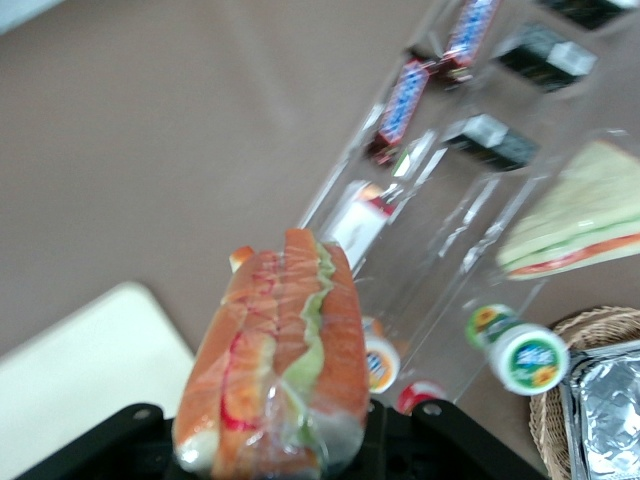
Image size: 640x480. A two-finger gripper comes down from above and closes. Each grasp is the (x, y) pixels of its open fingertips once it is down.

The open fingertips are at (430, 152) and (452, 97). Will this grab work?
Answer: No

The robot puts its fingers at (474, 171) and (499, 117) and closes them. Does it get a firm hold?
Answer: Yes

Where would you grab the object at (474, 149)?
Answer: [[475, 166], [499, 123]]

